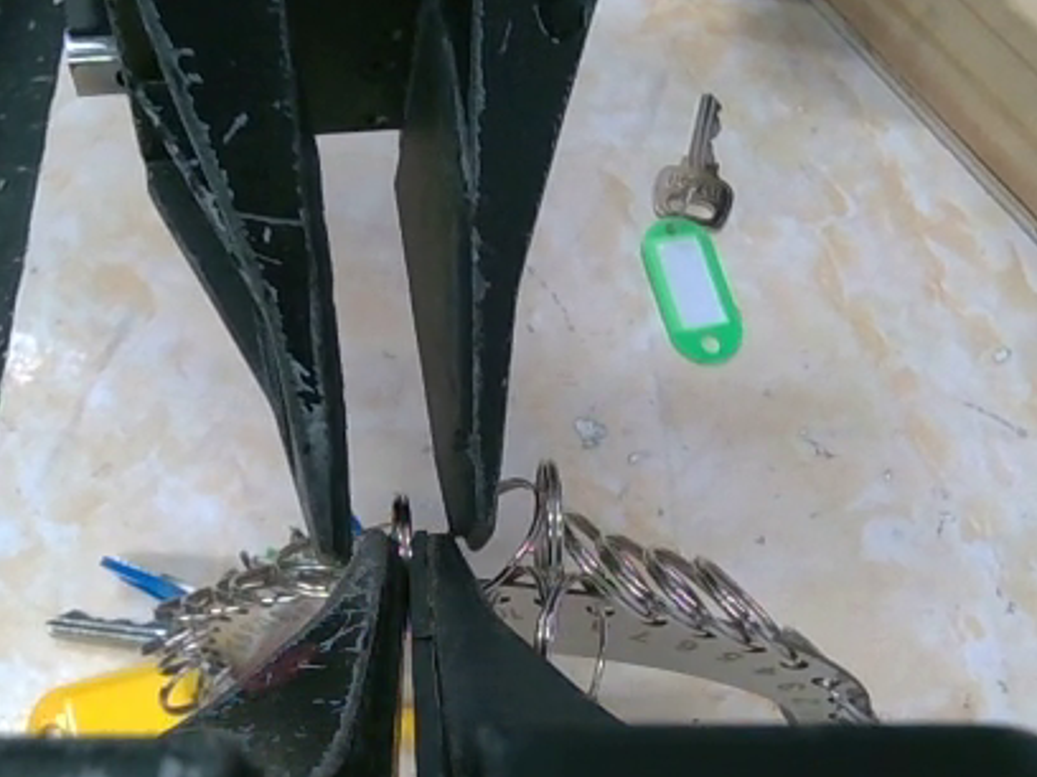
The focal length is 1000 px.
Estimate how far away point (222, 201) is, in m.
0.124
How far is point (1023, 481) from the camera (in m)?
0.281
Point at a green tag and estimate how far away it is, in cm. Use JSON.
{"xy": [700, 311], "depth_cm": 29.5}
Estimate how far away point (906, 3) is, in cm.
31.3
